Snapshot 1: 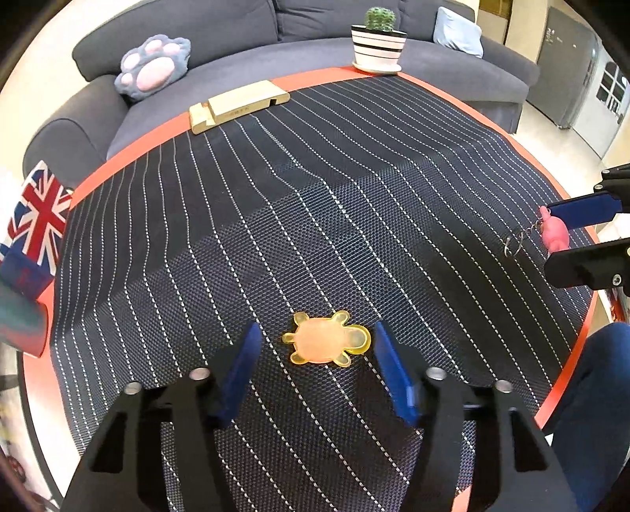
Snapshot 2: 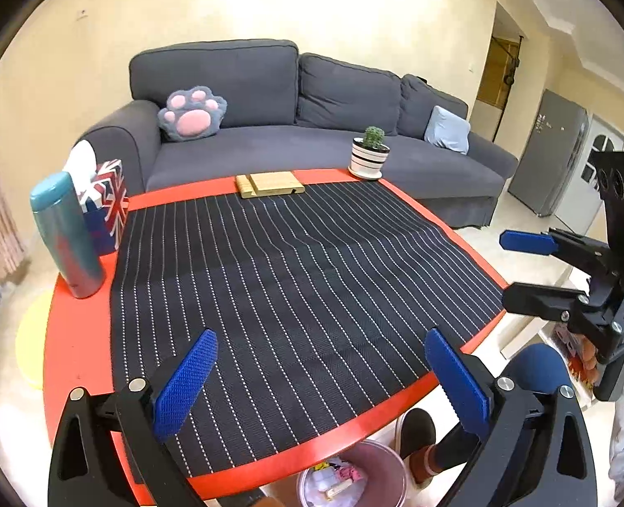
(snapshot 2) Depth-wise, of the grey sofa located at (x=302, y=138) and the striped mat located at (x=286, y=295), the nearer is the striped mat.
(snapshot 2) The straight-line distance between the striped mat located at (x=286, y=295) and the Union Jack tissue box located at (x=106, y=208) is 29 cm.
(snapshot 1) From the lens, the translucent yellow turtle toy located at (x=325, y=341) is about 11 cm away.
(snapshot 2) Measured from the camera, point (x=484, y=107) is 252 cm away.
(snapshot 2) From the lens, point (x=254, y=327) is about 26 cm away.
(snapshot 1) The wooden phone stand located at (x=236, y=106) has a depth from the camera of 24 cm.
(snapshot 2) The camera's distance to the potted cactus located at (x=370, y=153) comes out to 56 cm.
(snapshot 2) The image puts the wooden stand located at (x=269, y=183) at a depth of 49 cm.
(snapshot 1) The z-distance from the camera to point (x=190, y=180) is 19 cm.
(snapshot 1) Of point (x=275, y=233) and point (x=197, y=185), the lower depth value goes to point (x=275, y=233).
